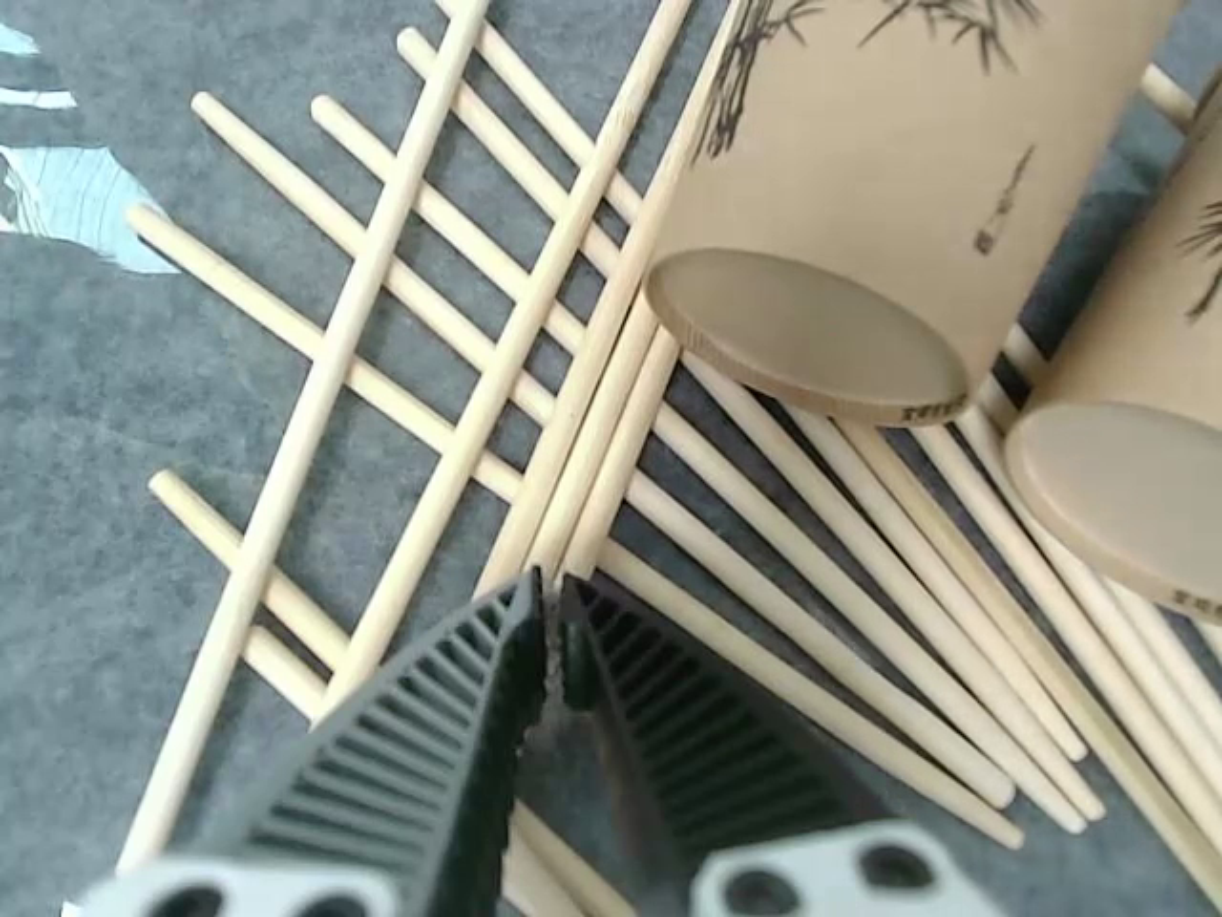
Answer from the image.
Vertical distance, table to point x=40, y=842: 0.0 centimeters
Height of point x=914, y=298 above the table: 5.6 centimeters
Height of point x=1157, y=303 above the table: 4.6 centimeters
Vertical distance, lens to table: 15.1 centimeters
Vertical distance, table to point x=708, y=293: 3.5 centimeters
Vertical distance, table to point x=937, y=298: 5.6 centimeters
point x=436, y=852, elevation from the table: 6.7 centimeters
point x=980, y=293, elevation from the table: 5.6 centimeters
